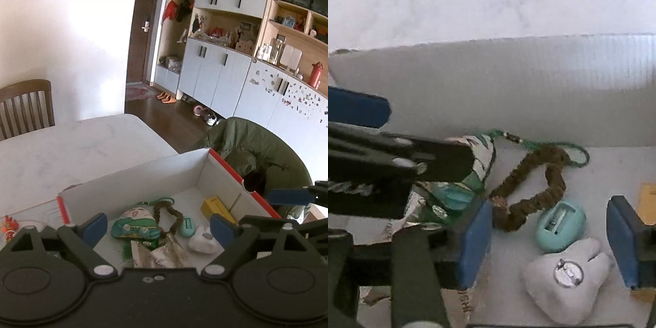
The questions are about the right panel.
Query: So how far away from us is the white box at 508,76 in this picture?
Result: 302 mm
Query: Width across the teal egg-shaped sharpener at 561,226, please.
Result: 38 mm
